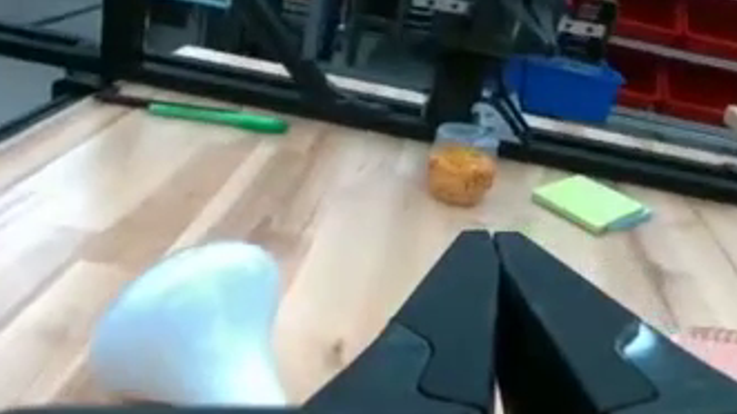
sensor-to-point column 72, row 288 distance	0.439m
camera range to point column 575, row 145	0.784m
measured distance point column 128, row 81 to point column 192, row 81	0.069m
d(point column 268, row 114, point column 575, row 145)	0.336m
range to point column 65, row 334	0.403m
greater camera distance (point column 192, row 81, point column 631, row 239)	point column 192, row 81
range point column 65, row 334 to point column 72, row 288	0.043m
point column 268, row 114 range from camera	0.750m
